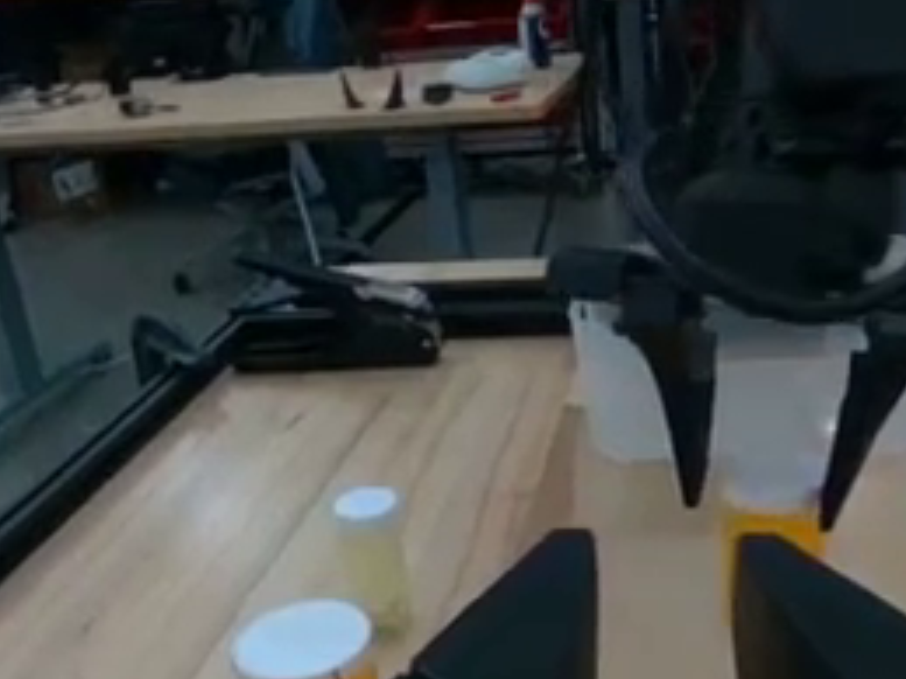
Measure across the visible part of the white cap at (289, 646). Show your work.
True size ≈ 4.4 cm
Edge pixels: (234, 665), (370, 620)
Size in the image = √((370 - 234)² + (665 - 620)²) = 143 px
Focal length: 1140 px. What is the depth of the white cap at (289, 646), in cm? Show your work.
Distance = focal length · true size / size in the image = 1140 · 4.4 / 143 = 35.1 cm
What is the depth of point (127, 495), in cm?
61.1
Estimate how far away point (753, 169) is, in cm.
36.7
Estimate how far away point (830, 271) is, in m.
0.367
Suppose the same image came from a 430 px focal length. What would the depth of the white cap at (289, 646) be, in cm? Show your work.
Distance = focal length · true size / size in the image = 430 · 4.4 / 143 = 13.2 cm
